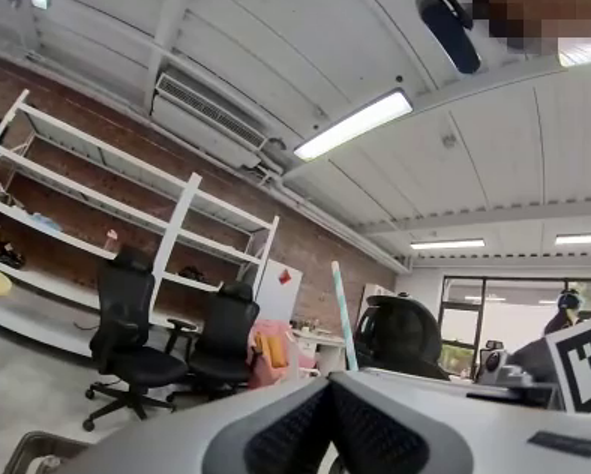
Q1. What depth would a depth sensor at the camera report for point 122,293 (feet)? Tell me briefly.
A1. From the viewpoint of this photo, point 122,293 is 4.0 feet away.

Q2. How far does point 419,63 lie from the point of view of this shot (feet)? Tell me briefly.
A2. Looking through the camera, point 419,63 is about 4.1 feet away.

Q3. Which one's nearer, point 180,317 or point 338,60? Tell me briefly.
A3. Of point 338,60 and point 180,317, the one nearer the lens is point 338,60.

Q4. How far away does point 506,228 sit from the point where this was shot (feet)? Tell me briefly.
A4. The estimated depth of point 506,228 from the camera is 8.1 feet.

Q5. Point 278,341 closer than 16 feet to the lens?
A5. Yes

